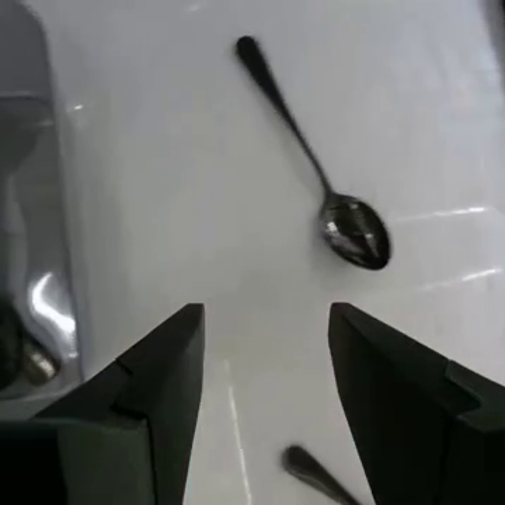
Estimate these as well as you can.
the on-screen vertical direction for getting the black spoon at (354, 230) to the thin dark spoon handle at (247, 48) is up
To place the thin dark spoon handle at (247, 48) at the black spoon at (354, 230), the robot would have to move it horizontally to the right in the image.
